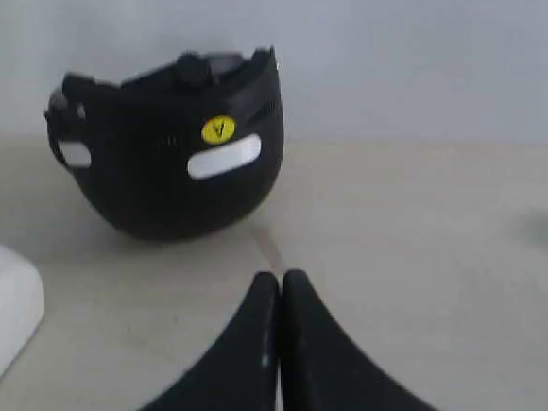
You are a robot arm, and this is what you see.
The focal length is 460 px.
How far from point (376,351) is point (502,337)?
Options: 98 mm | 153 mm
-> 98 mm
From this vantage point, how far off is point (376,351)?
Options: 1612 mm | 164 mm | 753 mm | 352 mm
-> 352 mm
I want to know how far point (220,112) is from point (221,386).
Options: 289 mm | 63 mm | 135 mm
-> 289 mm
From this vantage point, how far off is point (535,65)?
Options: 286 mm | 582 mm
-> 582 mm
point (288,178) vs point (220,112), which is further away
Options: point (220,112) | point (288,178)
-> point (288,178)
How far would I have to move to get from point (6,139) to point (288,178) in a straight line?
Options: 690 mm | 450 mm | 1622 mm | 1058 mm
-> 450 mm
